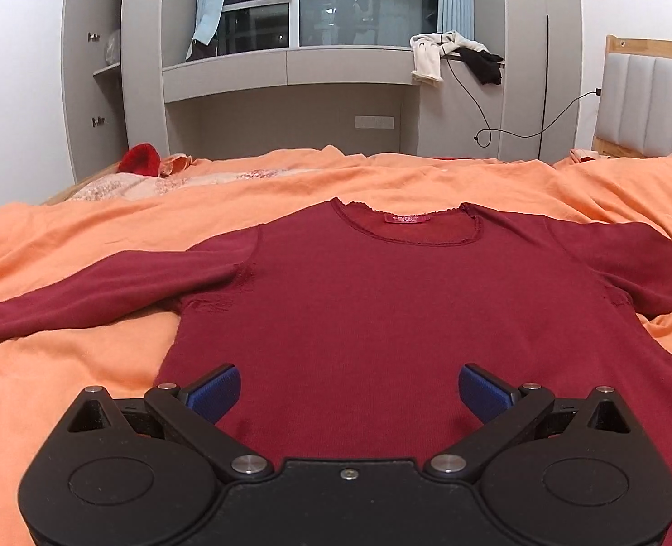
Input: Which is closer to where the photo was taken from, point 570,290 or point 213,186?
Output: point 570,290
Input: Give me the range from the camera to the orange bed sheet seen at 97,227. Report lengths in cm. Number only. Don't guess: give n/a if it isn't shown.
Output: 43.3
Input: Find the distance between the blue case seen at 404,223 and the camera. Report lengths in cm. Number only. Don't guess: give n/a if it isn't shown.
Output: n/a
